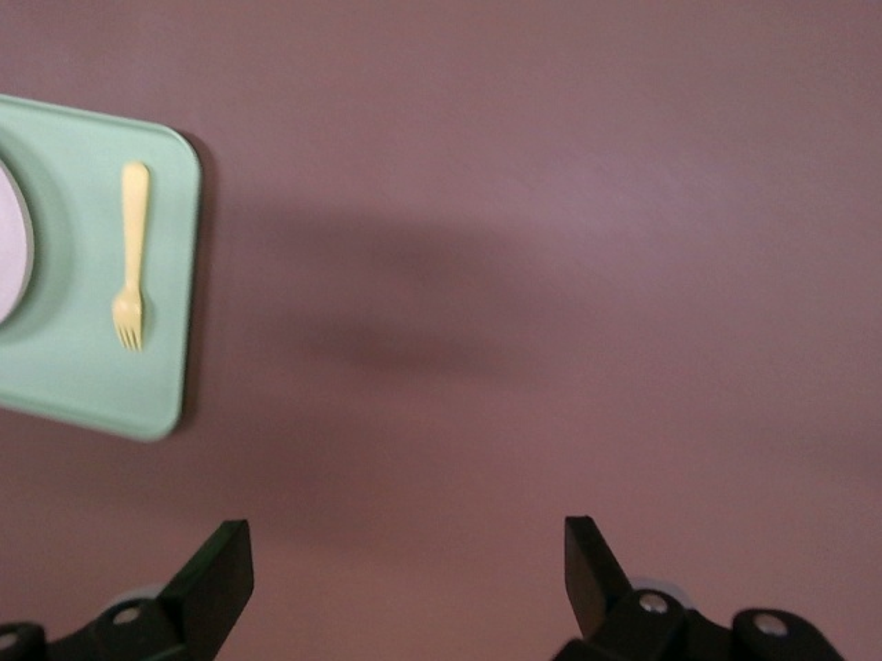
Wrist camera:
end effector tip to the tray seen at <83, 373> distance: 443 mm
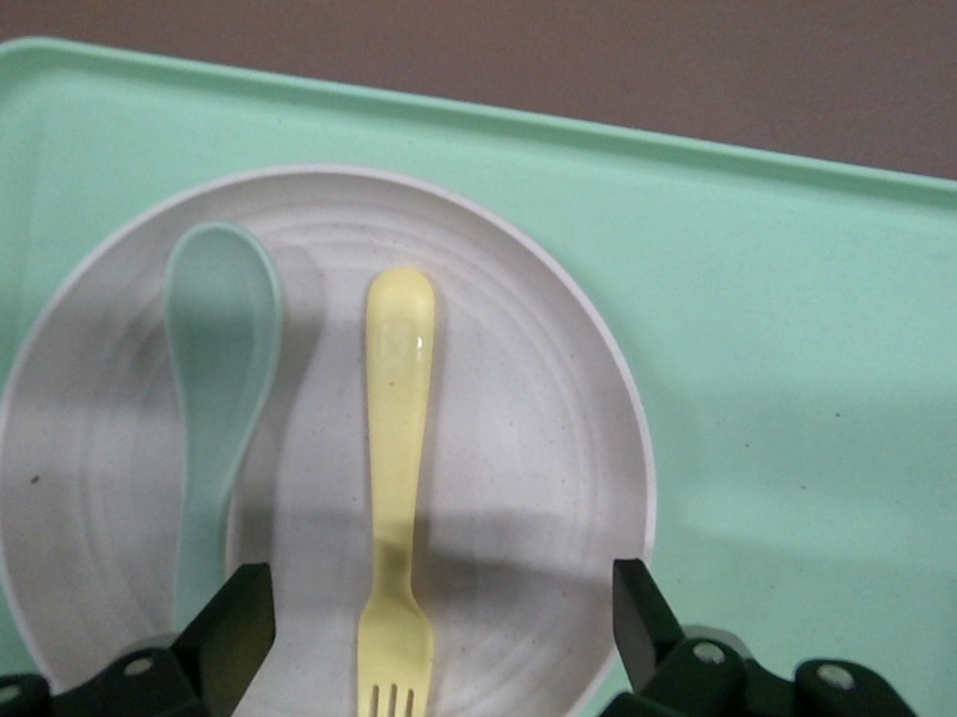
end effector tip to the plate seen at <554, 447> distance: 55 mm
